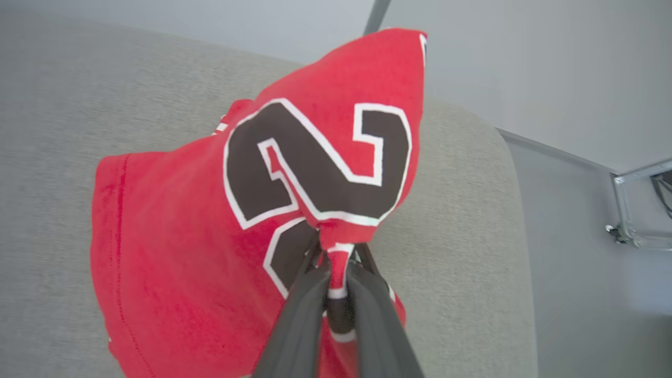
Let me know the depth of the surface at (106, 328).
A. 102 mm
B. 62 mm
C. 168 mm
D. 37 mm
C. 168 mm
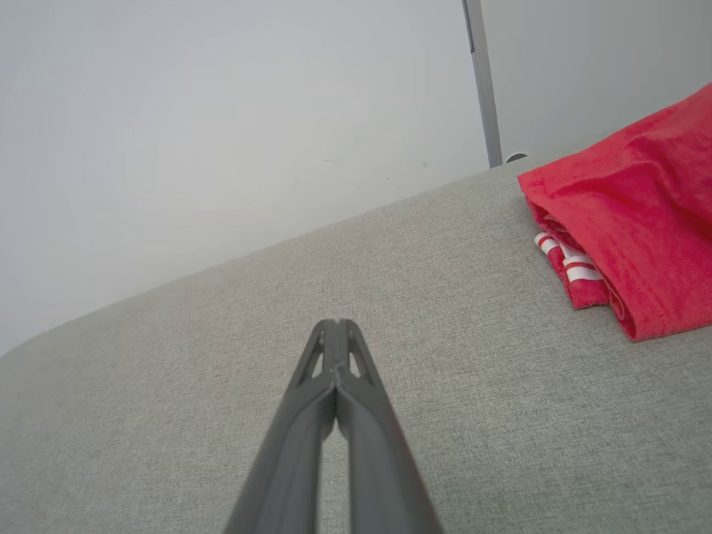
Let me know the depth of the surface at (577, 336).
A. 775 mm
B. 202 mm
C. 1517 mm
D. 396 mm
B. 202 mm
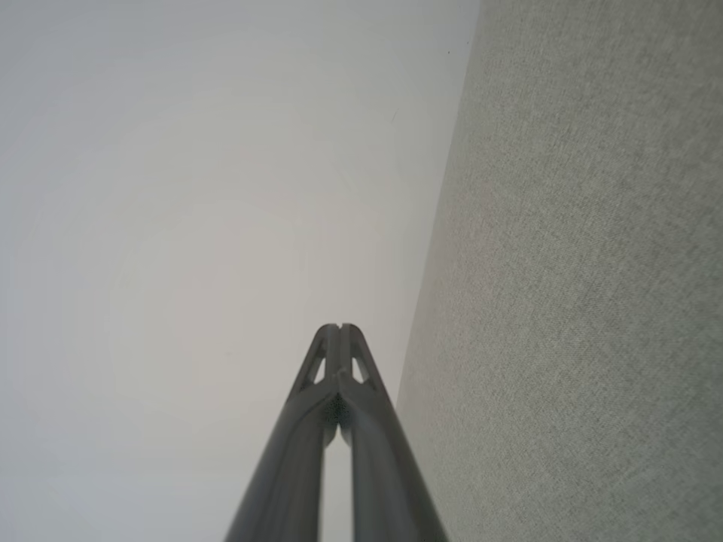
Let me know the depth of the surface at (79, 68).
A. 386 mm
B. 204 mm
A. 386 mm
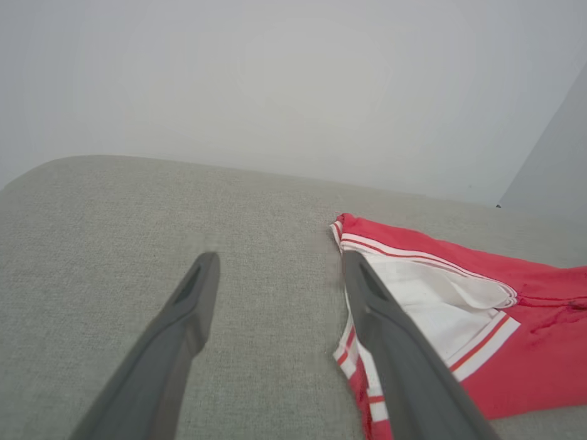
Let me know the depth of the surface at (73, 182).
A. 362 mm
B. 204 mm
A. 362 mm
